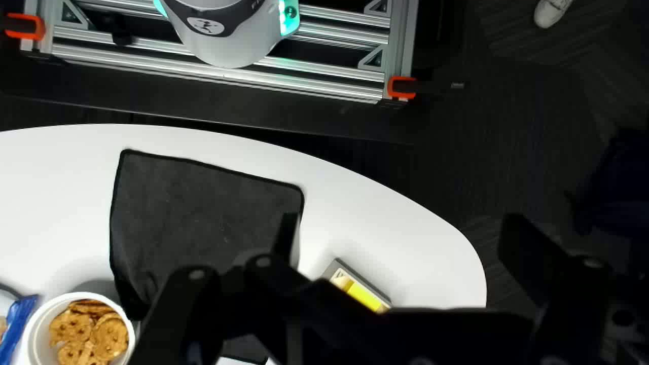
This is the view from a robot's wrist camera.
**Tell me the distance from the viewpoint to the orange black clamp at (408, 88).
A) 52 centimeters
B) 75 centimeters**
A)

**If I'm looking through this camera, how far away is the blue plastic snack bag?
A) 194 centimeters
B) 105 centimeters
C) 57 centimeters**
C)

